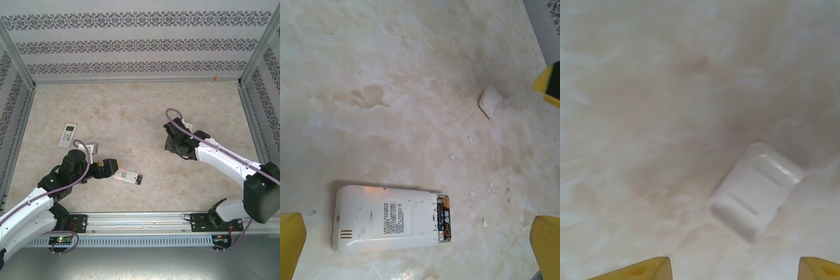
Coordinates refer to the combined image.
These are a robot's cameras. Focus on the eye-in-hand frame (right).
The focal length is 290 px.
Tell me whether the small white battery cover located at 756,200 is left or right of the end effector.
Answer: That's right.
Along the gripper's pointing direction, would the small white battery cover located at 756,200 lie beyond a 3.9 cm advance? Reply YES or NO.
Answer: YES
